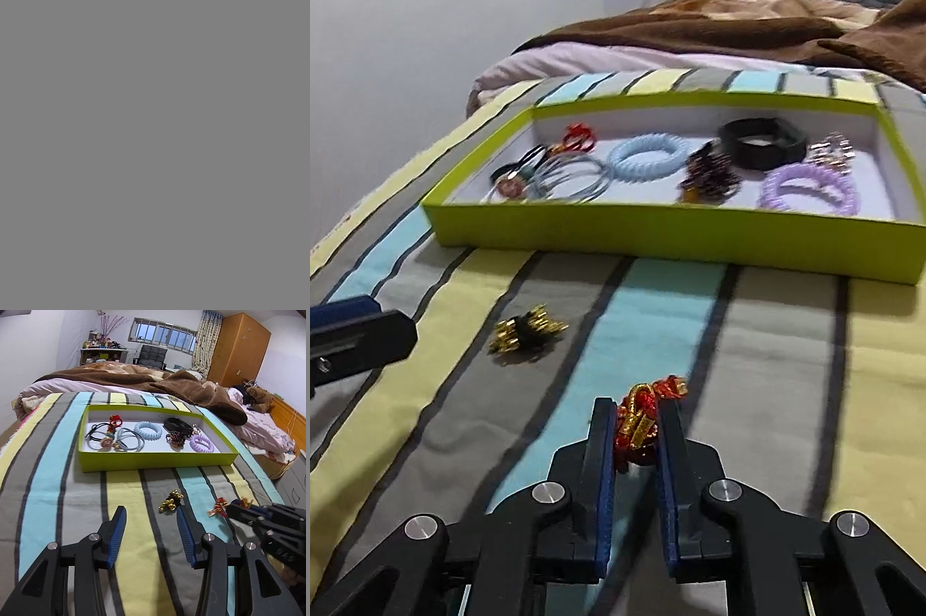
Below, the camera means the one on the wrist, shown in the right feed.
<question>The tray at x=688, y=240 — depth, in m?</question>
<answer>0.183</answer>
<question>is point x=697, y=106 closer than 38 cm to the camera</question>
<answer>yes</answer>
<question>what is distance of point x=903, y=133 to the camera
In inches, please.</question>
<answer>9.9</answer>
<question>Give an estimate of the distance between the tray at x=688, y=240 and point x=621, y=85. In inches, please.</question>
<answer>11.8</answer>
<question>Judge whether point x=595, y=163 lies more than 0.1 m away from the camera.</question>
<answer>yes</answer>
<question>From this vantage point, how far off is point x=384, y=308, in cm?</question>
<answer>21.9</answer>
